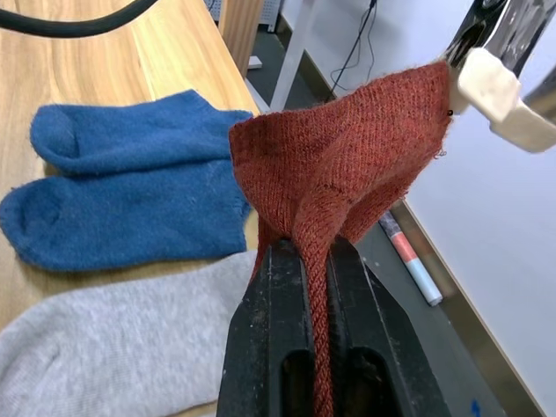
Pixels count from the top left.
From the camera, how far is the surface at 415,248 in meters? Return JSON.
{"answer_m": 1.159}
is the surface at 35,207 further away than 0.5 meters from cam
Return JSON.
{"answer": false}
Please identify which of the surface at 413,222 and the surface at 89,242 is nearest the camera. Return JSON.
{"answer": "surface at 89,242"}
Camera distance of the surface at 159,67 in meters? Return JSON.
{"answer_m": 0.365}
